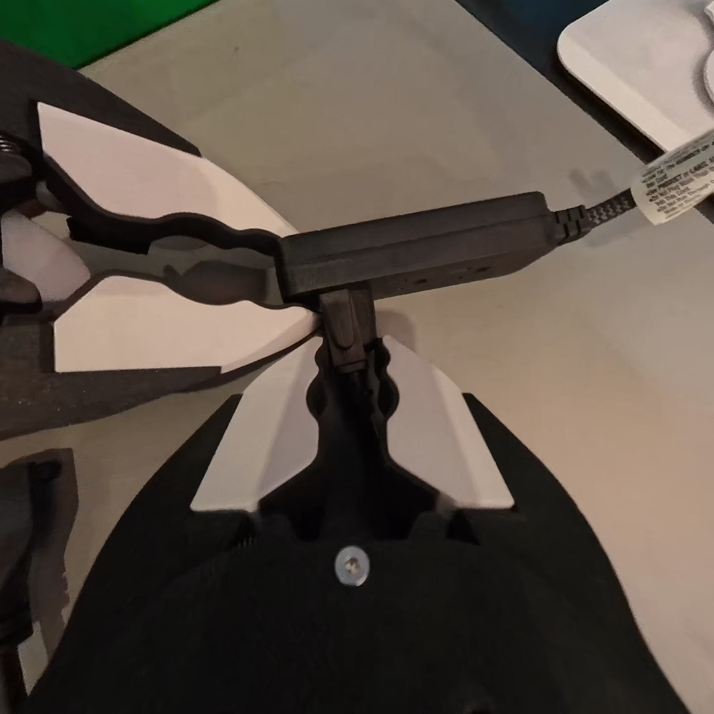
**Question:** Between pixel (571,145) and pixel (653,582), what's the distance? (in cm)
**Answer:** A string stretched from pixel (571,145) to pixel (653,582) would measure 22.7 cm.

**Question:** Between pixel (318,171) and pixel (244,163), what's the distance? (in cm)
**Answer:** A string stretched from pixel (318,171) to pixel (244,163) would measure 4.4 cm.

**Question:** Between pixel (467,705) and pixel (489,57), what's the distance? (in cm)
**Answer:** A string stretched from pixel (467,705) to pixel (489,57) would measure 29.4 cm.

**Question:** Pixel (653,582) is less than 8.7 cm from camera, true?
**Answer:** no

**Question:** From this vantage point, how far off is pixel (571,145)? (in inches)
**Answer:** The depth of pixel (571,145) is 7.0 in.

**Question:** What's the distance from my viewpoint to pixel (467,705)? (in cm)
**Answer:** Seen from the camera, pixel (467,705) lies at a depth of 3.7 cm.

